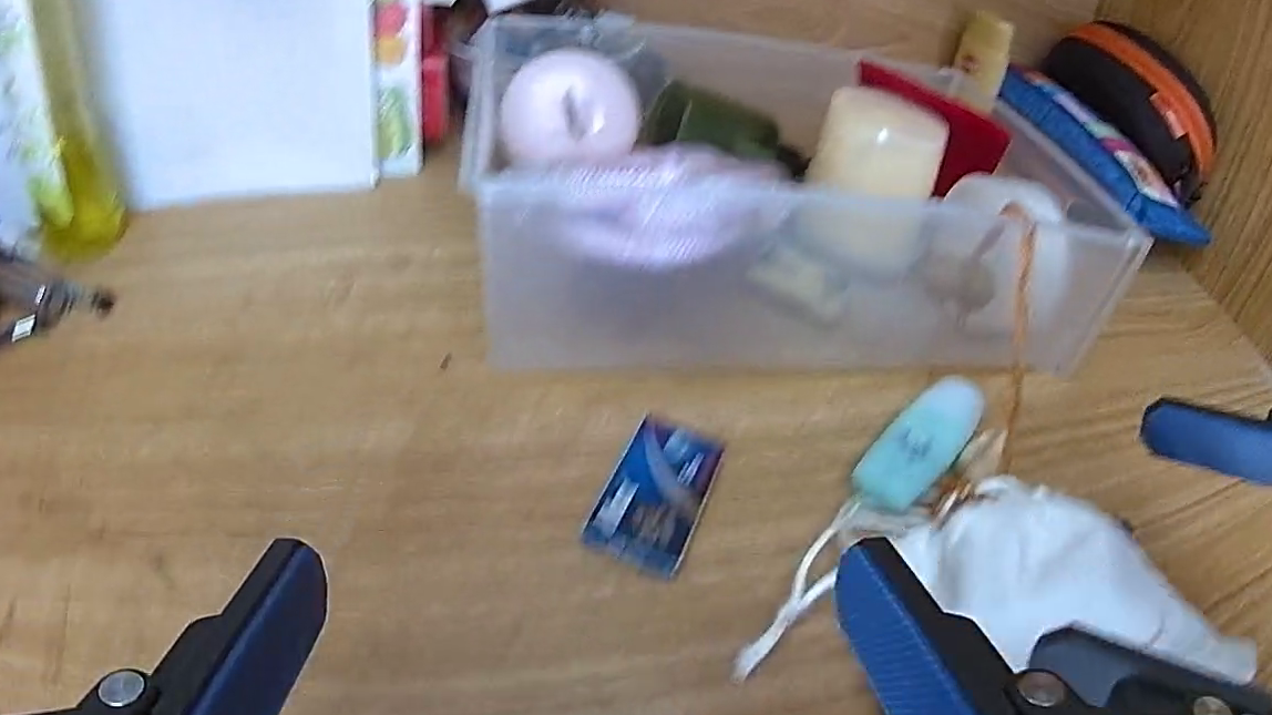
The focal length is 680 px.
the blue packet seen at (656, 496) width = 2.8 centimeters
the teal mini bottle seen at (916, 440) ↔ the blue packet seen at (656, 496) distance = 8.9 centimeters
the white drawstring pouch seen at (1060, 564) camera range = 13.3 centimeters
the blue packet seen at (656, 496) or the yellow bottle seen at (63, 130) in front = The blue packet
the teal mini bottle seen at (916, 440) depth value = 19.9 centimeters
